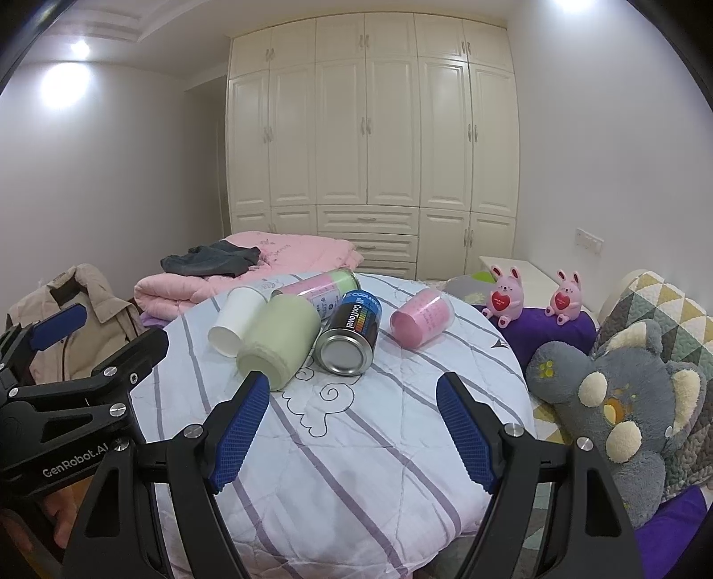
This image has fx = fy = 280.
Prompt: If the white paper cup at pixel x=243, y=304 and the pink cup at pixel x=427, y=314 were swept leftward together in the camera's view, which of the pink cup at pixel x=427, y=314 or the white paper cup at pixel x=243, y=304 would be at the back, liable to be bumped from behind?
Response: the pink cup

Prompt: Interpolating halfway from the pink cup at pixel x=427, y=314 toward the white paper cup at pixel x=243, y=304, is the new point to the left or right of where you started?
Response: left

